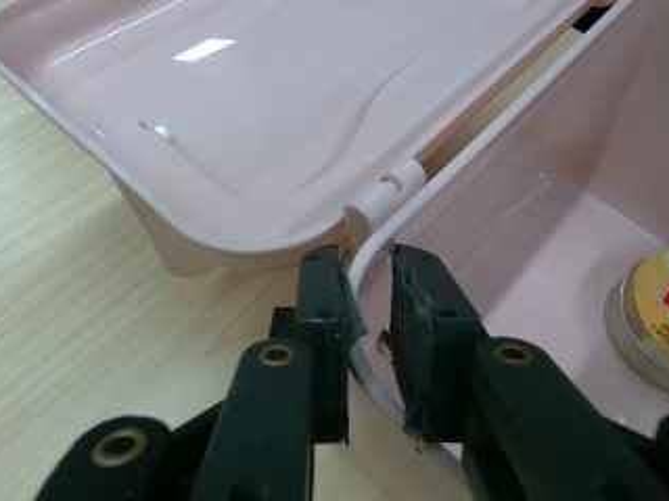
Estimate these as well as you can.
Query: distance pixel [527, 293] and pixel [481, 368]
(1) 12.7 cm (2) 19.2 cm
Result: 2
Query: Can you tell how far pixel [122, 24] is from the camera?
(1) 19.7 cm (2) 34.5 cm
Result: 1
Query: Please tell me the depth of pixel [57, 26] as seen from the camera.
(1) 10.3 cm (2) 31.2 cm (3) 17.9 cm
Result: 3
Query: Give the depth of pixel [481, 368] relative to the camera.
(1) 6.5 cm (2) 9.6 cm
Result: 1
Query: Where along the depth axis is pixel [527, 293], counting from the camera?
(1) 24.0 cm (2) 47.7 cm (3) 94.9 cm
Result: 1
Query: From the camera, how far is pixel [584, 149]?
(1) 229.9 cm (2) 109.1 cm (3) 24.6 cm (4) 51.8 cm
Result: 3
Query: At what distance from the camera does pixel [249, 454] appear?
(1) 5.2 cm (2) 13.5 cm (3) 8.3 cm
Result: 1
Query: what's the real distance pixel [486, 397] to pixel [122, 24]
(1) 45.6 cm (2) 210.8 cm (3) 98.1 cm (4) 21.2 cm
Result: 4
